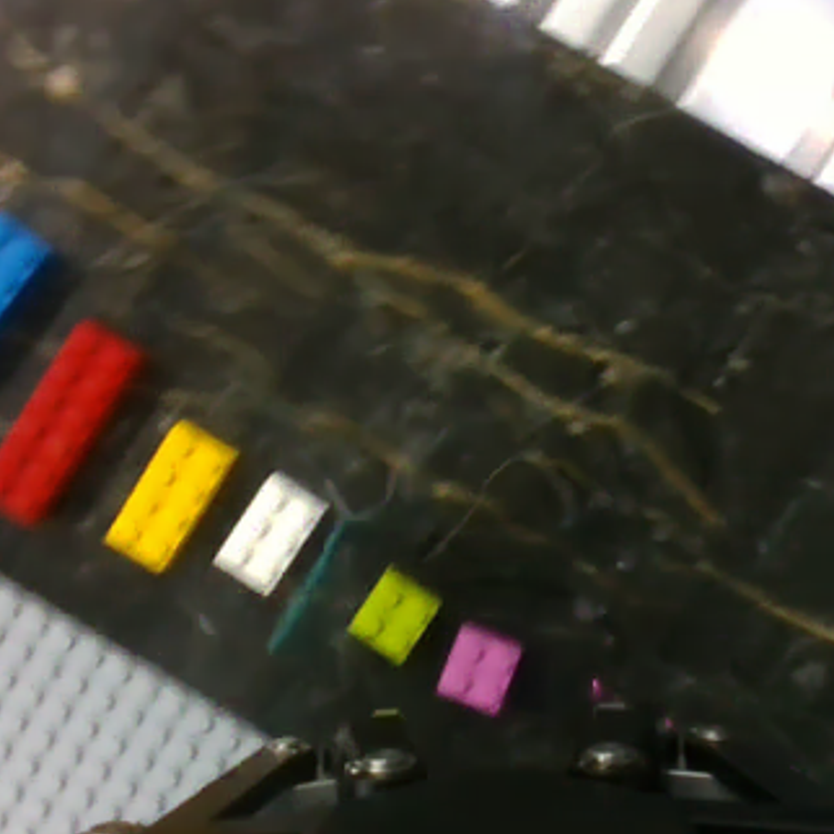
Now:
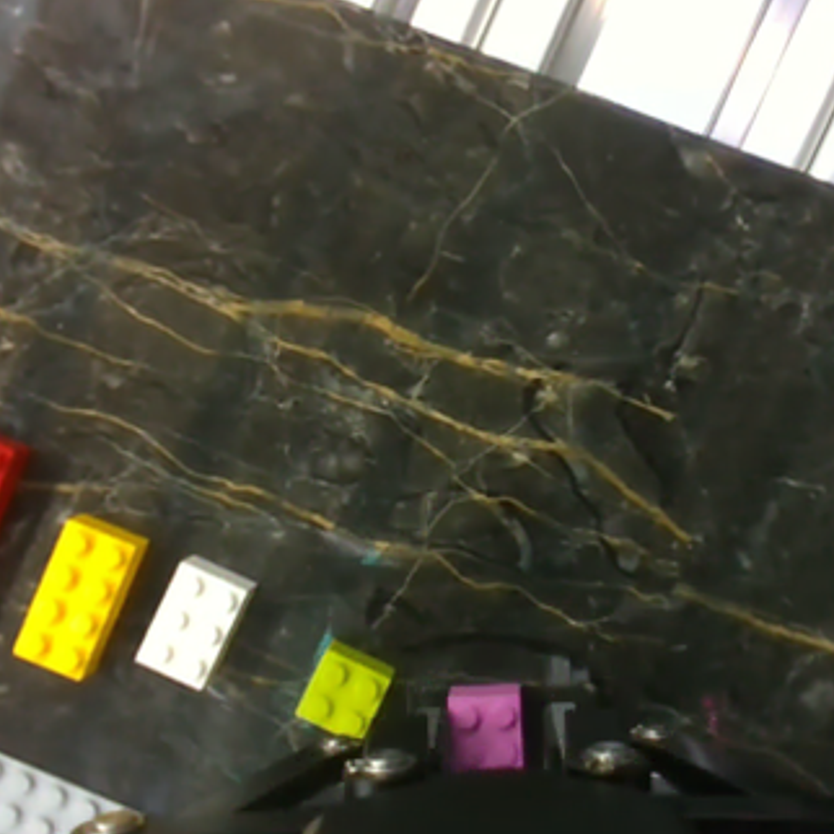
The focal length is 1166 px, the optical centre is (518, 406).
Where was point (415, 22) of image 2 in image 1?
[546, 25]
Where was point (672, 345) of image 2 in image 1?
[727, 347]
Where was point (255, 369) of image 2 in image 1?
[356, 314]
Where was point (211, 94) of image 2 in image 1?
[358, 61]
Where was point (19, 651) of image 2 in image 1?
[111, 537]
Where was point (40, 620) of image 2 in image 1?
[135, 511]
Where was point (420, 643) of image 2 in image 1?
[466, 580]
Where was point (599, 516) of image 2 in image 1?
[640, 490]
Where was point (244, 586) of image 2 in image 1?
[319, 507]
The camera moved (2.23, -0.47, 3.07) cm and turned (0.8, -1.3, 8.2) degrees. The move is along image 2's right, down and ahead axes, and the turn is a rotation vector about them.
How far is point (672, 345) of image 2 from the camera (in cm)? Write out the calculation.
Same point in image 1: (727, 347)
Lens distortion: small
Corrected for the turn = (727, 347) rotated by (-0.8, 1.3, -8.2) degrees = (745, 332)
Disparity in x = 745 - 672 = 73 px
Pixels from centre = 745 - 518 = 227 px
Depth = (focal length * move right - pixels from centre * move ahead) / disparity = (1166 * 2.23 - 227 * 3.07) / 73 = (2600.18 - 696.89) / 73 = 1903.29 / 73 = 26.1 cm
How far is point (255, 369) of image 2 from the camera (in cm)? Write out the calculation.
Same point in image 1: (356, 314)
Lens distortion: small
Corrected for the turn = (356, 314) rotated by (-0.8, 1.3, -8.2) degrees = (373, 353)
Disparity in x = 373 - 255 = 118 px
Pixels from centre = 373 - 518 = -145 px
Depth = (focal length * move right - pixels from centre * move ahead) / disparity = (1166 * 2.23 - (-145) * 3.07) / 118 = (2600.18 - (-445.15)) / 118 = 3045.33 / 118 = 25.8 cm
